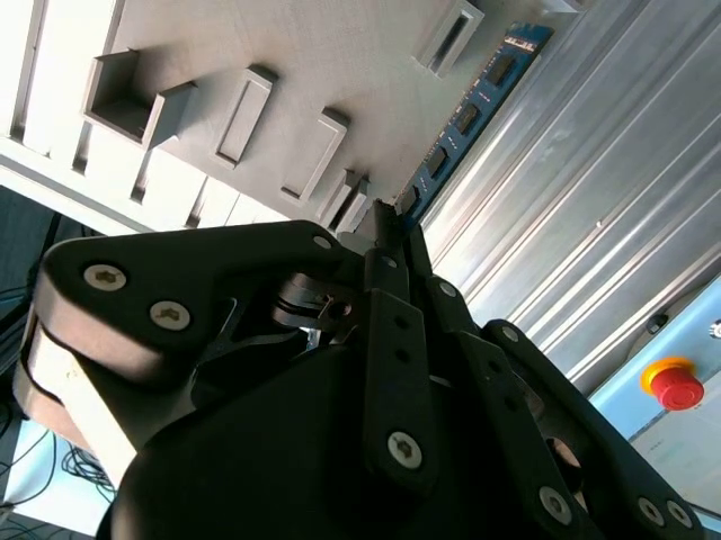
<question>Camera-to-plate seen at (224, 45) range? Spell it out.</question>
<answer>Twenty-four centimetres.</answer>
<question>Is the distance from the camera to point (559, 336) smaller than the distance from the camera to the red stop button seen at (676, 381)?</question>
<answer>No.</answer>
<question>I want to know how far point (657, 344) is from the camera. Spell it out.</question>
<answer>Thirty centimetres.</answer>
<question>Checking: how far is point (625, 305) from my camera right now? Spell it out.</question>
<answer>Thirty-three centimetres.</answer>
